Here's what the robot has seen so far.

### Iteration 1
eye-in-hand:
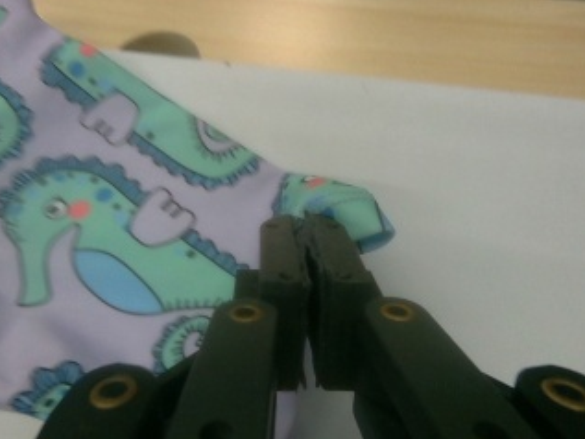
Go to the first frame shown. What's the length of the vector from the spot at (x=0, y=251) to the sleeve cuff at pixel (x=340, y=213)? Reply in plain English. Straight-line distance, the spot at (x=0, y=251) to the sleeve cuff at pixel (x=340, y=213): 12.2 centimeters.

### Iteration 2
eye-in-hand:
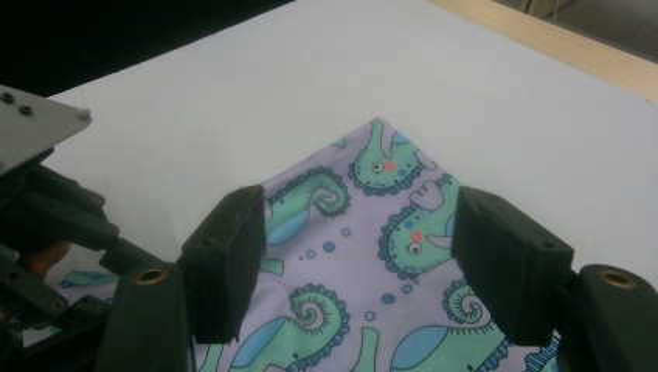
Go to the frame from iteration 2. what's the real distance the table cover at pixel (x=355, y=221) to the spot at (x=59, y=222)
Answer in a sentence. Going straight from the table cover at pixel (x=355, y=221) to the spot at (x=59, y=222) covers 18.0 centimeters.

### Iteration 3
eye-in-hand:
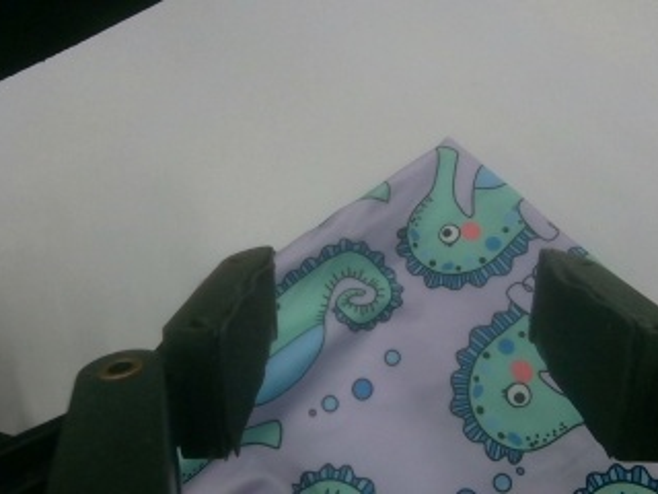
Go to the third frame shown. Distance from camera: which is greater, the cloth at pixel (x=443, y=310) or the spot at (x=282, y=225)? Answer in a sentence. Depth comparison of the cloth at pixel (x=443, y=310) and the spot at (x=282, y=225): the farther is the spot at (x=282, y=225).

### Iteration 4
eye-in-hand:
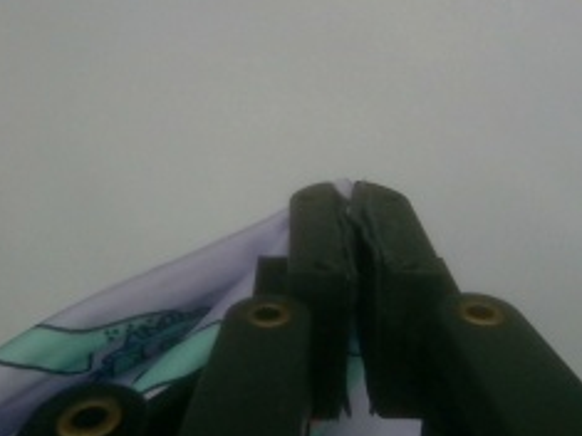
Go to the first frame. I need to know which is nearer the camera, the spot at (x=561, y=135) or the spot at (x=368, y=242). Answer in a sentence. Of the two, the spot at (x=561, y=135) and the spot at (x=368, y=242), the one nearest the camera is the spot at (x=368, y=242).
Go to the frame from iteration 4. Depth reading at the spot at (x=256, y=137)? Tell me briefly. The spot at (x=256, y=137) is at a depth of 26.0 centimeters.
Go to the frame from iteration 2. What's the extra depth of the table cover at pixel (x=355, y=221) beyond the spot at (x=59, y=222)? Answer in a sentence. The extra depth of the table cover at pixel (x=355, y=221) over the spot at (x=59, y=222) is 5.3 centimeters.
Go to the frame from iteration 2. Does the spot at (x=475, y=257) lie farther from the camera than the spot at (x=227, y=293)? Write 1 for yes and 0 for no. 1
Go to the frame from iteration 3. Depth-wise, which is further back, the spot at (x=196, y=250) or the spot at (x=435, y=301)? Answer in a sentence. Out of the spot at (x=196, y=250) and the spot at (x=435, y=301), the one further from the camera is the spot at (x=196, y=250).
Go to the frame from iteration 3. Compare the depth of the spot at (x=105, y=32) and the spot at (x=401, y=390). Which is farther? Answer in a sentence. For the spot at (x=105, y=32) versus the spot at (x=401, y=390), the deeper object is the spot at (x=105, y=32).
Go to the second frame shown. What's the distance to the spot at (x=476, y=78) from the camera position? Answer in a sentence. Relative to the camera, the spot at (x=476, y=78) sits at a depth of 33.0 centimeters.
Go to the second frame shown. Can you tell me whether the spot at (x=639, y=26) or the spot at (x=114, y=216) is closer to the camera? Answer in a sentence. Of the spot at (x=639, y=26) and the spot at (x=114, y=216), the lower depth value goes to the spot at (x=114, y=216).
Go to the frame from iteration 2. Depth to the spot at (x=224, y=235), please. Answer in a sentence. The camera is separated from the spot at (x=224, y=235) by 7.4 centimeters.
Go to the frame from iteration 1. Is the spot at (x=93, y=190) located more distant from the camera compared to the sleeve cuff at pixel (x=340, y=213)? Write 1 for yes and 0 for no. 1
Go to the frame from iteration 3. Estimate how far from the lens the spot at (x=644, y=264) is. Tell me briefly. The spot at (x=644, y=264) is at a depth of 17.1 centimeters.
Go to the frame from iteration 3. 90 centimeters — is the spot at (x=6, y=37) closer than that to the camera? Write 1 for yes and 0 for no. 1
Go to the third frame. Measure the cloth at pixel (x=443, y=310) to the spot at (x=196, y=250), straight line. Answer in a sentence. The Euclidean distance from the cloth at pixel (x=443, y=310) to the spot at (x=196, y=250) measures 12.7 centimeters.
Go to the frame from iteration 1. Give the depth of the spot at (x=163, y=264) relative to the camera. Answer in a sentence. The camera is separated from the spot at (x=163, y=264) by 14.0 centimeters.
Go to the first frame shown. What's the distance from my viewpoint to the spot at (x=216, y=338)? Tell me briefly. The depth of the spot at (x=216, y=338) is 6.3 centimeters.
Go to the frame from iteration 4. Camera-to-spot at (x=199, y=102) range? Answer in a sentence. The z-distance from the camera to the spot at (x=199, y=102) is 28.2 centimeters.
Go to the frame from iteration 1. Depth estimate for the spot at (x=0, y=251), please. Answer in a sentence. The camera sees the spot at (x=0, y=251) at a depth of 13.7 centimeters.
